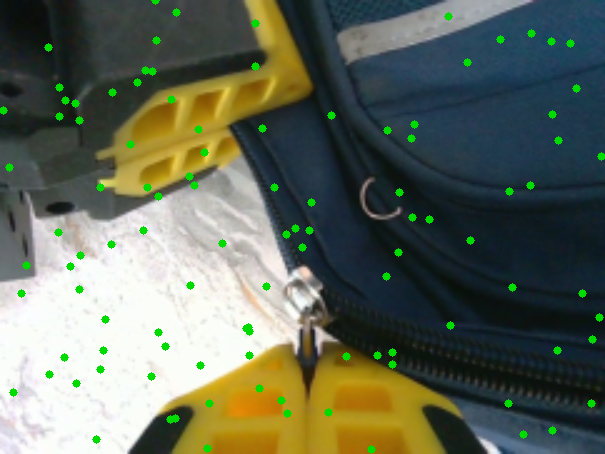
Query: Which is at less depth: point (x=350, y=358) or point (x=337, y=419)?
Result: point (x=337, y=419)
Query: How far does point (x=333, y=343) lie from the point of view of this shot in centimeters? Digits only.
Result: 9.1
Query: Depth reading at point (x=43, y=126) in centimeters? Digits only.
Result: 6.0
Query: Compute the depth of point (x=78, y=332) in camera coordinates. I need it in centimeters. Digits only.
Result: 18.2
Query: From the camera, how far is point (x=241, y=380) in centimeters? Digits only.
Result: 7.4
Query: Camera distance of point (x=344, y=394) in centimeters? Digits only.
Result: 7.1
